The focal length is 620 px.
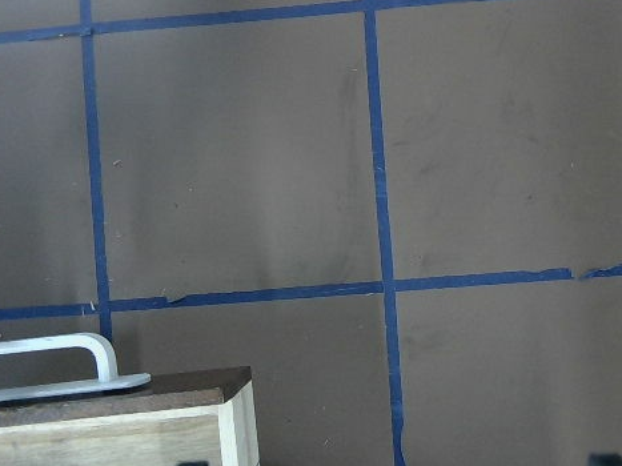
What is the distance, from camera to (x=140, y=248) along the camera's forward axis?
538mm

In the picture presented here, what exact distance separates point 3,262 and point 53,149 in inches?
4.21

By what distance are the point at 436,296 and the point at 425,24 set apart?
23.0cm

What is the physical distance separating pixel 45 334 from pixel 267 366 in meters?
0.192

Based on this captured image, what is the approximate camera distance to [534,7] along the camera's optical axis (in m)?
0.516

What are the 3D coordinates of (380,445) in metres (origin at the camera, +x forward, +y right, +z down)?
(0.517, 0.059, 0.180)

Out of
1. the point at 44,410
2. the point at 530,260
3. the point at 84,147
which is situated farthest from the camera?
the point at 84,147

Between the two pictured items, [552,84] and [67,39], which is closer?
[552,84]

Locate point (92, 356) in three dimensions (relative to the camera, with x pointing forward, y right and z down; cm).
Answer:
(53.9, -18.6, 10.6)

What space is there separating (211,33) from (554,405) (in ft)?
1.408

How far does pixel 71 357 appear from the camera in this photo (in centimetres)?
54.0

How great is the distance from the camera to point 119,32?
545mm

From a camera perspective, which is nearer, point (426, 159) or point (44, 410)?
point (44, 410)

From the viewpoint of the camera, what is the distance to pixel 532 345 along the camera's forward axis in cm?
50.9

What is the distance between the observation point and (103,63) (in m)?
0.545

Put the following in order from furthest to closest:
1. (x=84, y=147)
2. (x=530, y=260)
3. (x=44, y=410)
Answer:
(x=84, y=147) → (x=530, y=260) → (x=44, y=410)

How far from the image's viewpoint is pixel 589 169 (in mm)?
508

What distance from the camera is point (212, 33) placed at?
53.8cm

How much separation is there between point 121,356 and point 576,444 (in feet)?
1.286

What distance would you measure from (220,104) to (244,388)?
251 millimetres

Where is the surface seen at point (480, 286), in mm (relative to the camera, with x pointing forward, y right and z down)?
(513, 143, 45)

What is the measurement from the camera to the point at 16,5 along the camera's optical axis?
1.813 ft

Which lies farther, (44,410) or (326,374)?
(326,374)
